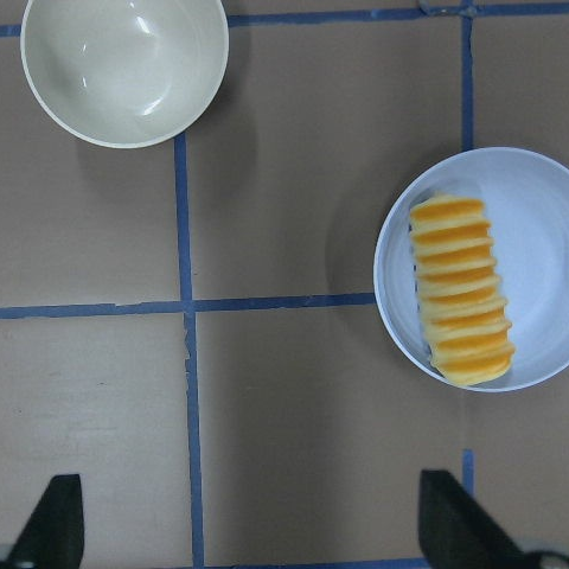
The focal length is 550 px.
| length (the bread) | 6 inches |
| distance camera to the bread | 17 inches |
